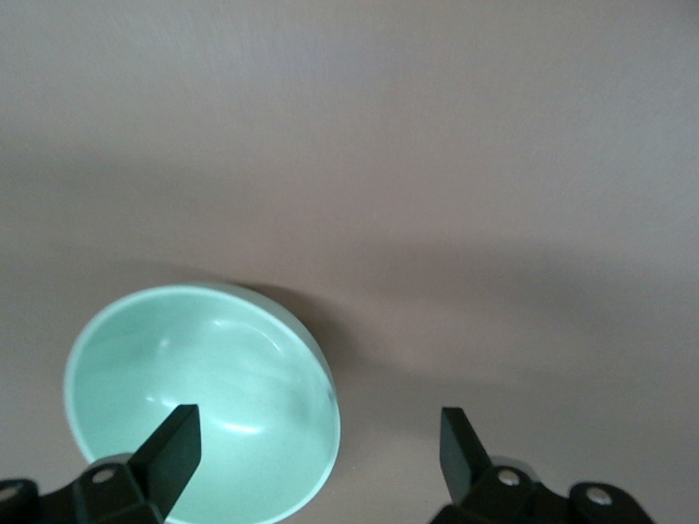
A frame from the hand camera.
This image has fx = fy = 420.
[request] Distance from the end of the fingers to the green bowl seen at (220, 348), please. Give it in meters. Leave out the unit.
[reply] 0.110
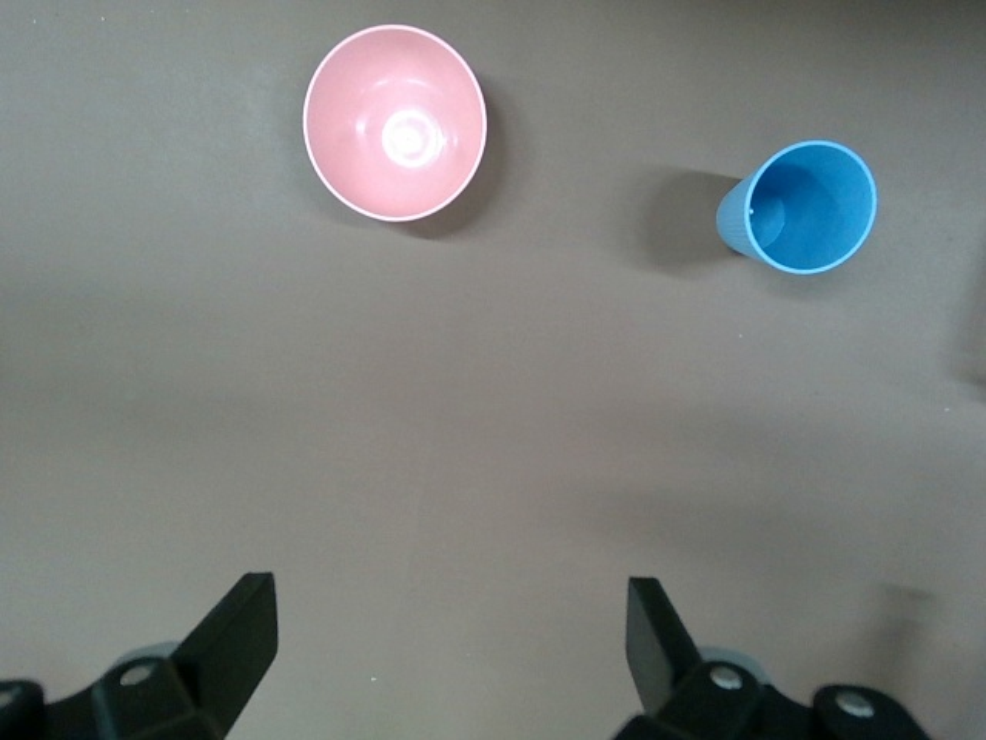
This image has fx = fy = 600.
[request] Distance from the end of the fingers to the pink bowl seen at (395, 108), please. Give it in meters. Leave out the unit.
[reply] 0.421
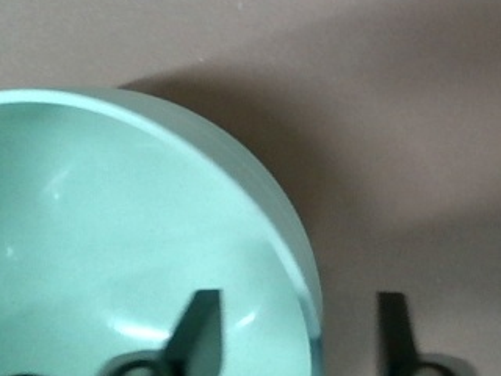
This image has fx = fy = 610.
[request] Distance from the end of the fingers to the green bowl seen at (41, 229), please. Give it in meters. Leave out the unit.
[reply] 0.106
